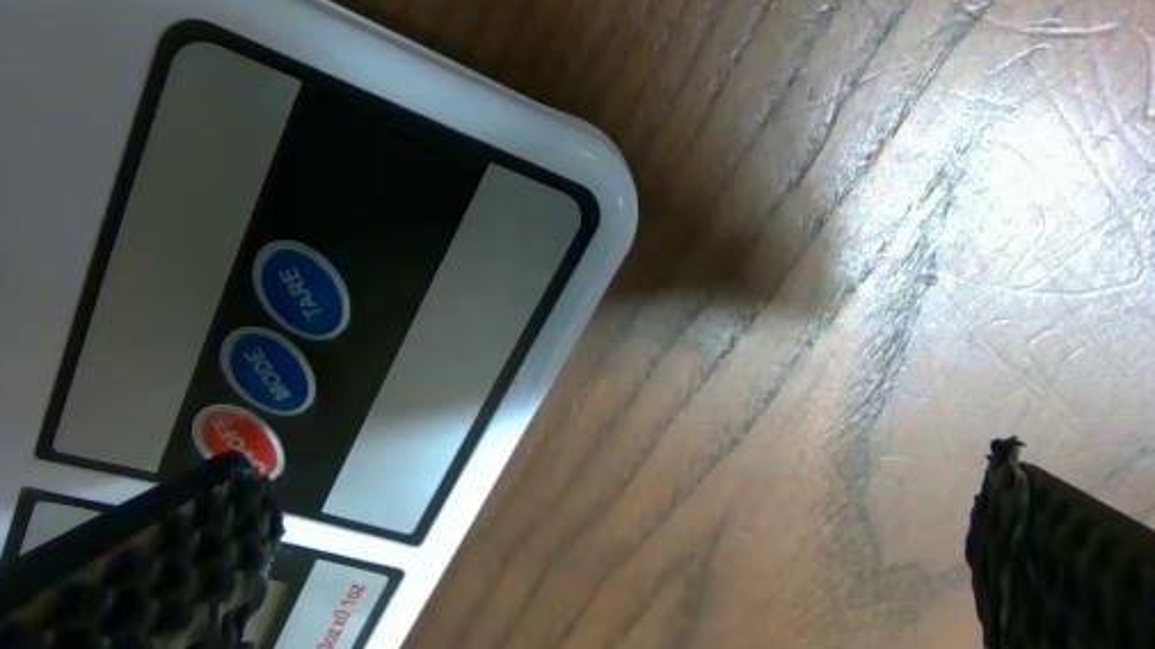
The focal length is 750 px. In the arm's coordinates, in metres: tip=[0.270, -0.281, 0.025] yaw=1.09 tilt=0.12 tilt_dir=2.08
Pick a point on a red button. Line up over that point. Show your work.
Red button: at (229, 428)
Spot straight below the gripper: (610, 367)
Gap right in the image ≈ -0.055 m
Gap up in the image ≈ 0.002 m
Image right, in the arm's axes = (cos(yaw), sin(yaw)) = (cos(1.09), sin(1.09)) = (0.462, 0.887)
Image up, in the arm's axes = (-sin(yaw), cos(yaw)) = (-0.887, 0.462)
Move = gap right * image right + gap up * image up = -0.055 * (0.462, 0.887) + 0.002 * (-0.887, 0.462) = (-0.027, -0.048) m
Target = tip + move = (0.270, -0.281) + (-0.027, -0.048) = (0.243, -0.329) m
Length of the move = sqrt((-0.027)^2 + (-0.048)^2) = 0.055 m
Lined up before the move (within 0.02 m)? 0.055 >= 0.02, so no
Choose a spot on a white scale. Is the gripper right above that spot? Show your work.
White scale: at (261, 241)
Spot straight below the gripper: (610, 367)
Gap right in the image ≈ -0.045 m
Gap up in the image ≈ 0.032 m
Image right, in the arm's axes = (cos(yaw), sin(yaw)) = (cos(1.09), sin(1.09)) = (0.462, 0.887)
Image up, in the arm's axes = (-sin(yaw), cos(yaw)) = (-0.887, 0.462)
Move = gap right * image right + gap up * image up = -0.045 * (0.462, 0.887) + 0.032 * (-0.887, 0.462) = (-0.049, -0.025) m
Target = tip + move = (0.270, -0.281) + (-0.049, -0.025) = (0.221, -0.306) m
Length of the move = sqrt((-0.049)^2 + (-0.025)^2) = 0.055 m
Lined up (within 0.02 m)? 0.055 >= 0.02, so no
